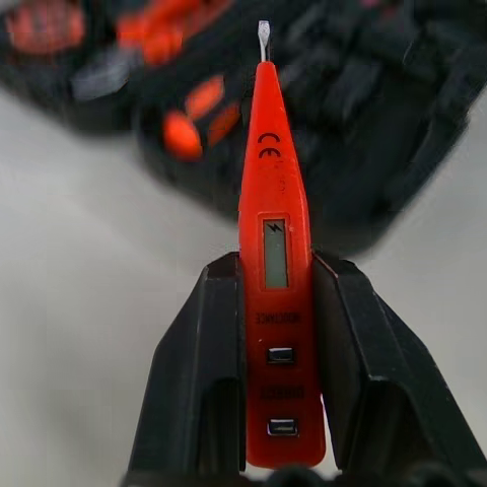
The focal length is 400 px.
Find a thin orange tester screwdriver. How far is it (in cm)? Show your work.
Position in the image: (285, 426)
Edge pixels: (240, 245), (309, 243)
Apparent size = √((309 - 240)² + (245 - 243)²) = 69 px
True size ≈ 1.5 cm
Depth = focal length · true size / apparent size = 400 · 1.5 / 69 = 8.7 cm
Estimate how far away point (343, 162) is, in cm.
19.6
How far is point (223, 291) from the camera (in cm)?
7.4
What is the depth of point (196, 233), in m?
0.174
